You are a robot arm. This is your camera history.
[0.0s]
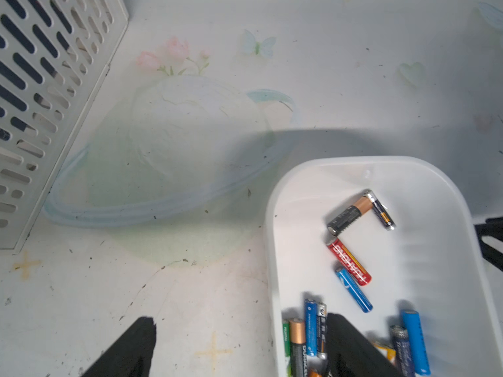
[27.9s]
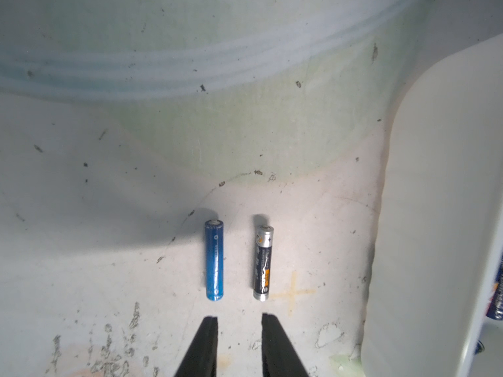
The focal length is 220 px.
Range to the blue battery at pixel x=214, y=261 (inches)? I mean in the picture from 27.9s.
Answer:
4.8
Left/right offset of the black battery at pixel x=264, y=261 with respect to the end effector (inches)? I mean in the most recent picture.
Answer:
0.5 to the right
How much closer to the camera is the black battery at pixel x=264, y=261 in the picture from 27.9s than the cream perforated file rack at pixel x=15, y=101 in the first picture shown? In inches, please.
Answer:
1.4
